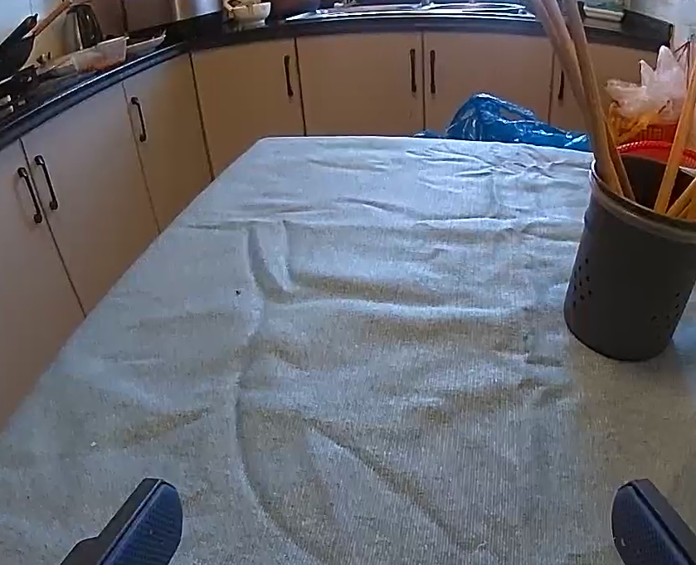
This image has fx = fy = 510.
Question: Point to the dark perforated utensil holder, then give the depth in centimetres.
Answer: (639, 272), 23.6 cm

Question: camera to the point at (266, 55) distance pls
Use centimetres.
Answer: Approximately 143.2 cm

